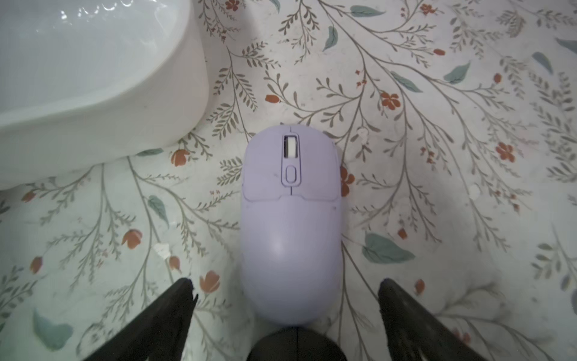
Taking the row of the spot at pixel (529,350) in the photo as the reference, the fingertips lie above it.
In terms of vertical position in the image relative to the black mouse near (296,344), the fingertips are further up.
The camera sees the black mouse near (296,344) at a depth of 0.103 m.
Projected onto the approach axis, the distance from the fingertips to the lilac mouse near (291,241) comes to 0.013 m.
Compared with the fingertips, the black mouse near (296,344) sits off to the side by 0.005 m right.
